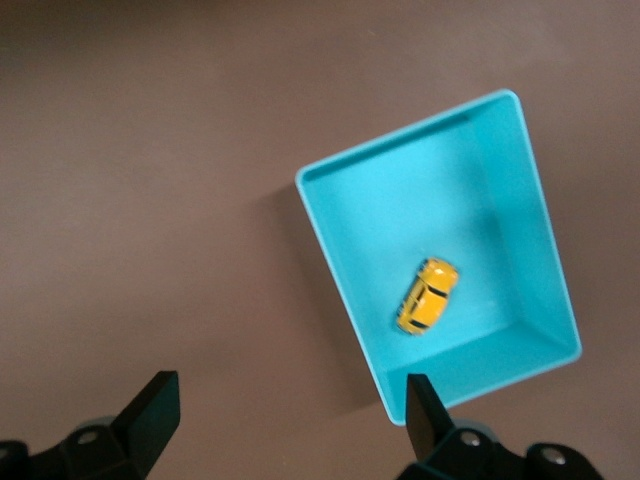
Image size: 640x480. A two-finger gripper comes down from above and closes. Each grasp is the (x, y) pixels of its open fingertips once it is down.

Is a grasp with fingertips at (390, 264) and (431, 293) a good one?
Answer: No

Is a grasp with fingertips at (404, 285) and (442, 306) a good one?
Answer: Yes

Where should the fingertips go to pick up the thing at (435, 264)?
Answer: [[395, 303], [457, 285]]

